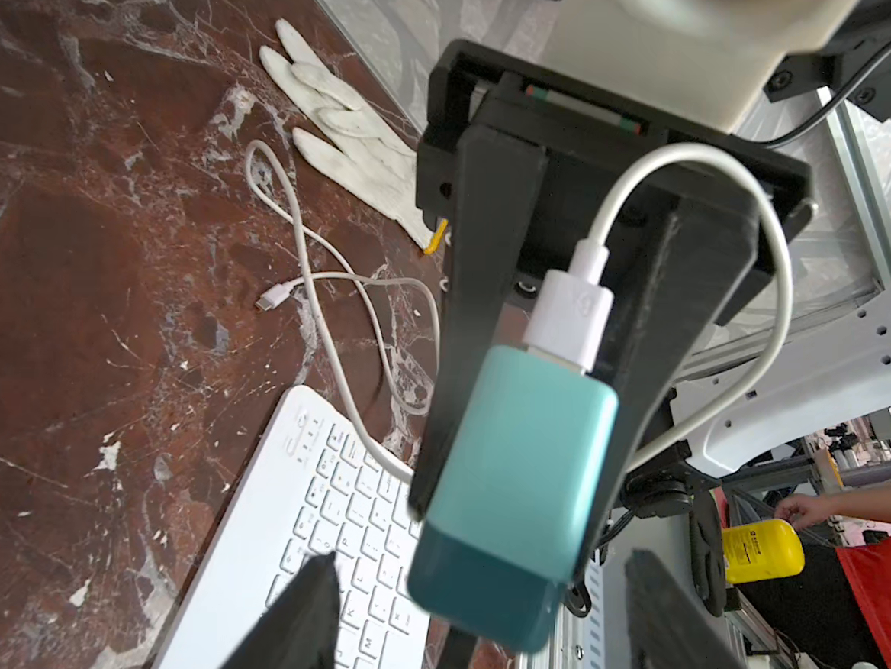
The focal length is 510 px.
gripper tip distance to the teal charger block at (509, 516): 1.7 cm
